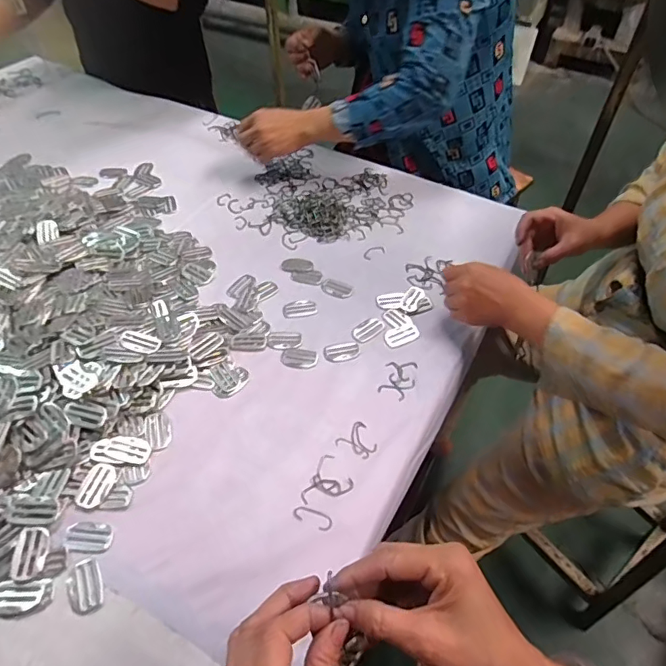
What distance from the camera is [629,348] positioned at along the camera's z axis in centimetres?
50.7

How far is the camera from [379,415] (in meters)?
0.586

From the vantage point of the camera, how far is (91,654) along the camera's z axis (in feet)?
1.444

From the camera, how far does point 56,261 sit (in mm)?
741

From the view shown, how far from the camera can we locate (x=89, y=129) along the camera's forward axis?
1.019m

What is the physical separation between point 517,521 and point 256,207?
2.171ft

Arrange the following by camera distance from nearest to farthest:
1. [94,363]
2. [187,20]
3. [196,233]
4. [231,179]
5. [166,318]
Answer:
[94,363] → [166,318] → [196,233] → [231,179] → [187,20]

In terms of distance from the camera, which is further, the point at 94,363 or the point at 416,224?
the point at 416,224

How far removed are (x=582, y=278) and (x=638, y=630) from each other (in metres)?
0.889

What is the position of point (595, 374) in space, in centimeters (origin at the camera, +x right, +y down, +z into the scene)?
(28.2, 4.4, 51.2)

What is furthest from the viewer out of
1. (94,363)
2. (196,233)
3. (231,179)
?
(231,179)

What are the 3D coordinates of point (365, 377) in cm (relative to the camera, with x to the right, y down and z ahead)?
(4.2, 5.6, 62.0)

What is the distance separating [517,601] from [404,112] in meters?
1.148

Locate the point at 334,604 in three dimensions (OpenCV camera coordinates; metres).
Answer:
(0.002, 0.161, 0.295)

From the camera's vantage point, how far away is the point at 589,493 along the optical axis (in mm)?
649

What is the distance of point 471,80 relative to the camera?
88.0 centimetres

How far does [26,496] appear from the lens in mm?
520

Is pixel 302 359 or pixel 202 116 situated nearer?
pixel 302 359

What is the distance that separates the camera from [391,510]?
518 millimetres

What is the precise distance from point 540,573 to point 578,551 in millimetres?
154

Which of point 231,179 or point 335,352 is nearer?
point 335,352

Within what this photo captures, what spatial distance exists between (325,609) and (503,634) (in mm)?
104

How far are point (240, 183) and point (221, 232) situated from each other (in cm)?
14.2
